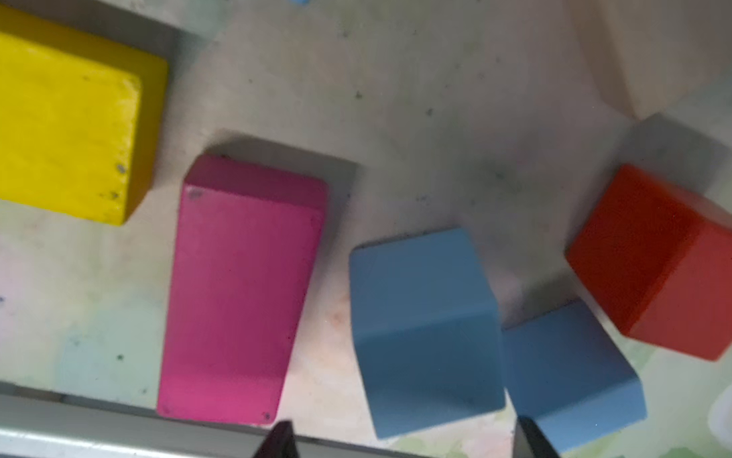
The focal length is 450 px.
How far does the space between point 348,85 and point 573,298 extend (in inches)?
3.37

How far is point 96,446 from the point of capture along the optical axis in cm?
14.2

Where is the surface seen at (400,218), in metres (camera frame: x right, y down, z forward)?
(0.009, -0.003, 0.112)

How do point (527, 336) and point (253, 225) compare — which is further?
point (527, 336)

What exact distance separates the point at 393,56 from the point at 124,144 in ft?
0.177

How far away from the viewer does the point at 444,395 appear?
0.331ft

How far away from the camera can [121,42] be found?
0.289 feet

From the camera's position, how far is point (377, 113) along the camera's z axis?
99mm

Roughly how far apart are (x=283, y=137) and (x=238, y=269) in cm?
2.8

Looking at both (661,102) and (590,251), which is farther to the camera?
(590,251)

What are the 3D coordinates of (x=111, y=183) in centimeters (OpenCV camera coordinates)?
(-4.7, -0.8, 8.7)

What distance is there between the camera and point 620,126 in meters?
0.104

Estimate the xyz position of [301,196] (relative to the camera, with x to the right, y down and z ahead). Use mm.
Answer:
(-13, -7, 96)

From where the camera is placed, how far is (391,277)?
10.2 cm

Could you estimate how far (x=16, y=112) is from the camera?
7.9 cm

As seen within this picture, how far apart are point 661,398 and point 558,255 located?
75 millimetres

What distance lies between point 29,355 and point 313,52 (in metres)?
0.102

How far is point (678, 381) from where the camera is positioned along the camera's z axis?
151 mm

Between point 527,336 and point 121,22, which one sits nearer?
point 121,22

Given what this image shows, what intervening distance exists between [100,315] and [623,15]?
0.438 feet

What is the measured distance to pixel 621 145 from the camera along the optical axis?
0.107 meters
